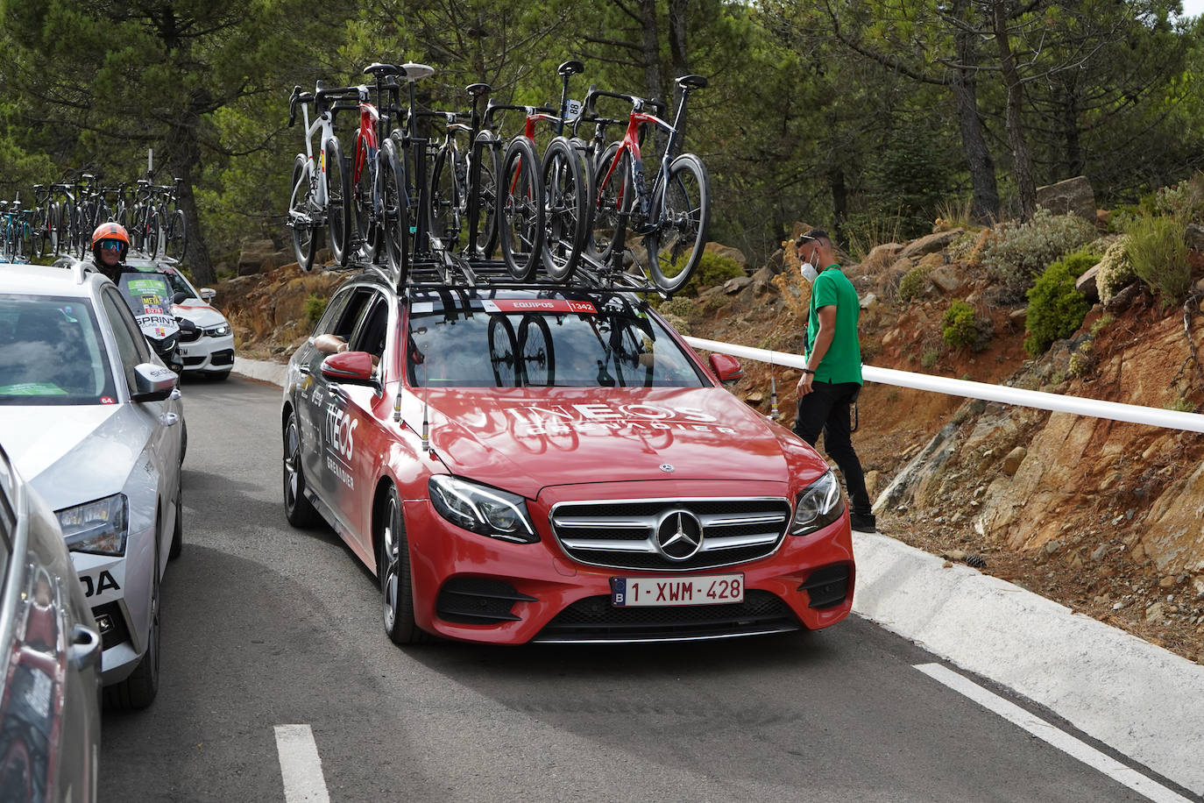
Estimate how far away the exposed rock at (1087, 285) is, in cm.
983.6
